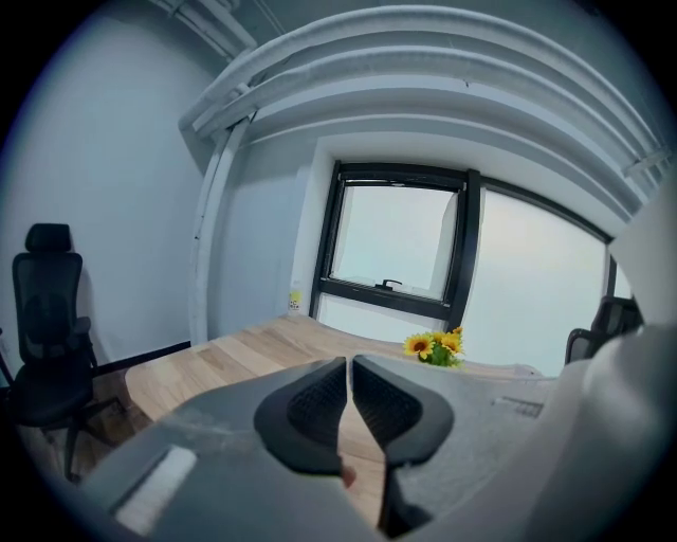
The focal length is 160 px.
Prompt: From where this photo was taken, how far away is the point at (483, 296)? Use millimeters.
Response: It's about 812 mm away.

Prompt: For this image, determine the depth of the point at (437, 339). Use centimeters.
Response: The point at (437, 339) sits about 43.6 cm away.

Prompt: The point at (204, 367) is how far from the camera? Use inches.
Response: Roughly 12.5 in.

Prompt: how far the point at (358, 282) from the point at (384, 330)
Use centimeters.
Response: That's roughly 37.4 cm.

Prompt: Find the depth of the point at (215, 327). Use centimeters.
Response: Its depth is about 116.7 cm.

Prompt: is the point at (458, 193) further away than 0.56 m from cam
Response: Yes.

